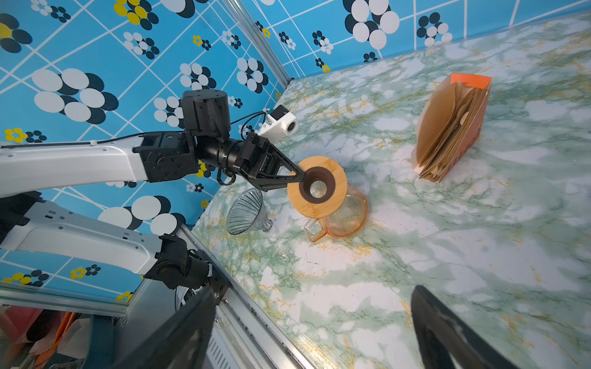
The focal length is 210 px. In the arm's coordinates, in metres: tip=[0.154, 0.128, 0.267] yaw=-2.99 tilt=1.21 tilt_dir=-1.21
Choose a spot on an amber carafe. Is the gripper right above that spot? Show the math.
Amber carafe: at (348, 217)
Spot straight below the gripper: (407, 338)
Gap right in the image ≈ -0.057 m
Gap up in the image ≈ 0.188 m
Image right, in the arm's axes = (cos(yaw), sin(yaw)) = (cos(-2.99), sin(-2.99)) = (-0.989, -0.151)
Image up, in the arm's axes = (-sin(yaw), cos(yaw)) = (0.151, -0.989)
Move = gap right × image right + gap up × image up = -0.057 × (-0.989, -0.151) + 0.188 × (0.151, -0.989) = (0.085, -0.177) m
New position = tip + move = (0.154, 0.128) + (0.085, -0.177) = (0.239, -0.049) m
Distance to move = √(0.085² + (-0.177)²) = 0.196 m
Lined up (within 0.02 m)? 0.196 ≥ 0.02, so no
